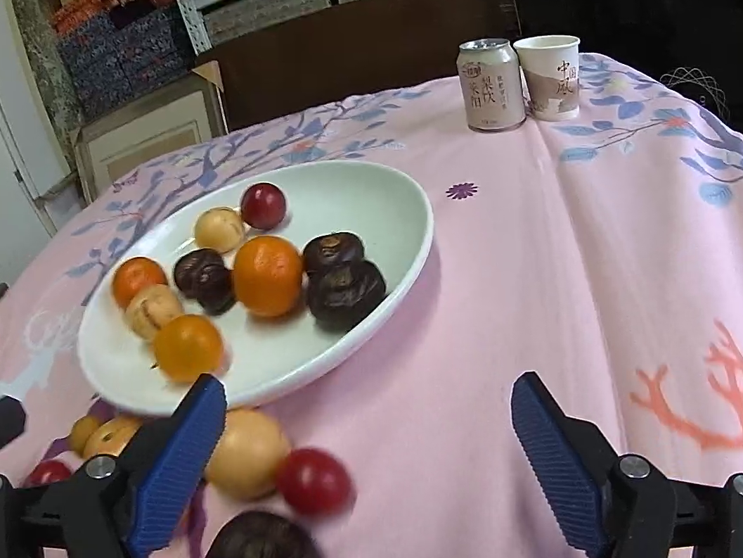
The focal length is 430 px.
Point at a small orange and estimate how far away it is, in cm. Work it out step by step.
Location: (268, 268)
Edge pixels: (268, 235), (268, 317)
Apparent span = 317 - 235 = 82 px
Actual span ≈ 4.7 cm
Depth = focal length × actual span / apparent span = 430 × 4.7 / 82 = 24.6 cm
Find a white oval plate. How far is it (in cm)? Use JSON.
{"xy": [373, 201], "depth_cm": 31.9}
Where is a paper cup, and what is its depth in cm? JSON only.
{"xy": [549, 58], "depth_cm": 37.0}
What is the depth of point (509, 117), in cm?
41.2
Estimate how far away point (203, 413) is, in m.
0.095
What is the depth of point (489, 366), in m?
0.198
